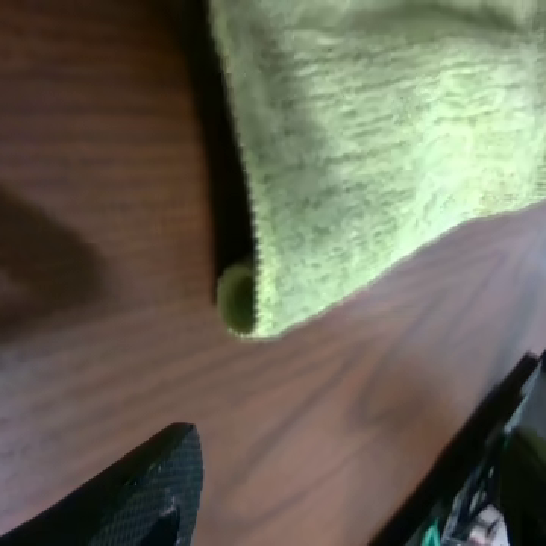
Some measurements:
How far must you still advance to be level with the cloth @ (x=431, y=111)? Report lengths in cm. About 8.2 centimetres
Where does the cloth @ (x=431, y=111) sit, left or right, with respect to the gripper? Right
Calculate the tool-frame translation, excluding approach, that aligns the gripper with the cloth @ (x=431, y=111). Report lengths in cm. Right by 2.6 centimetres, then up by 5.1 centimetres
